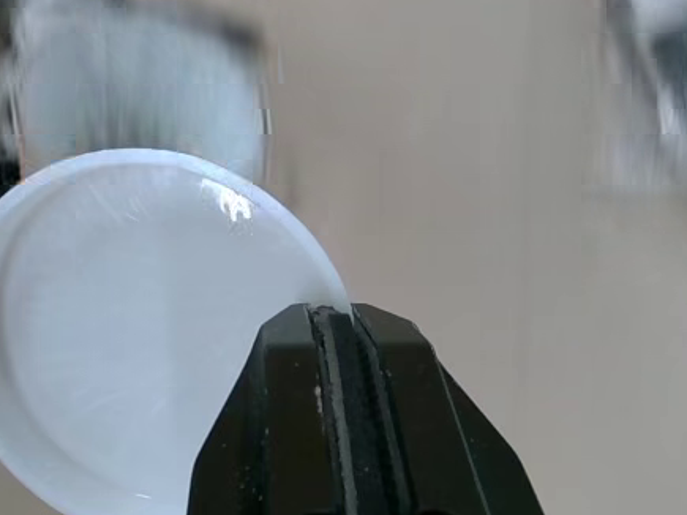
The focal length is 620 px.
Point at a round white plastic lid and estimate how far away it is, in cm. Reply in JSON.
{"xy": [117, 285], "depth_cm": 11.3}
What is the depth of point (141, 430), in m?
0.118
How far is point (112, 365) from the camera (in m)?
0.116
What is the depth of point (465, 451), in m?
0.063
